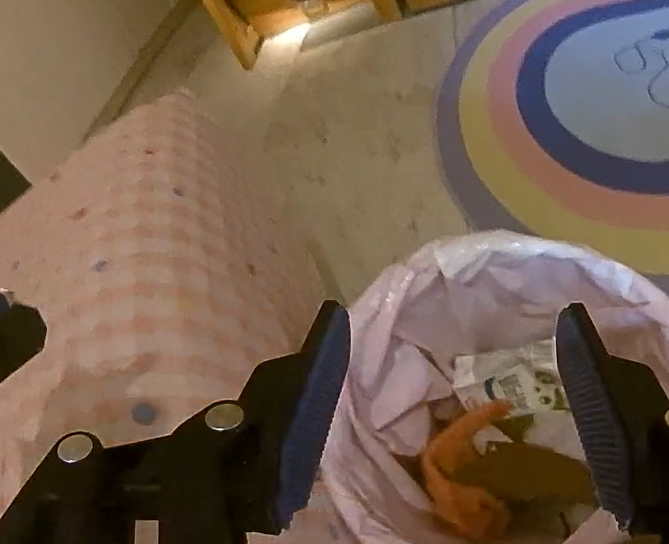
### Tell me how much more distant the point at (231, 153) is than the point at (28, 425). Measure in cm. Tell me briefly.
About 27.3 cm.

### Tell me how much more distant the point at (240, 20) is than the point at (471, 178). Measure in cm. Tell me briefly.
About 57.6 cm.

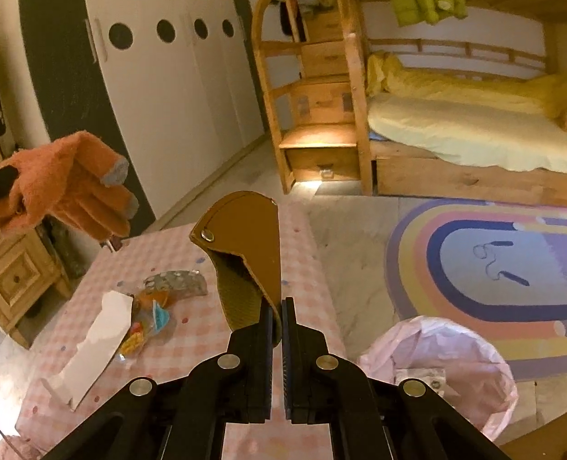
### Tell me how much more distant the point at (247, 11) is than the point at (458, 288). Measure in cm. Tell me briefly.
About 126.1 cm.

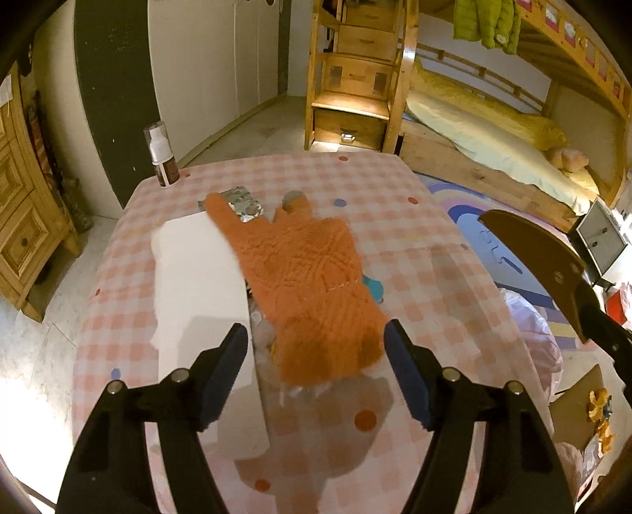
### Tell me how much more distant the point at (158, 163) is than the point at (109, 308). Measure in cm. Tell me briefly.
About 8.7 cm.

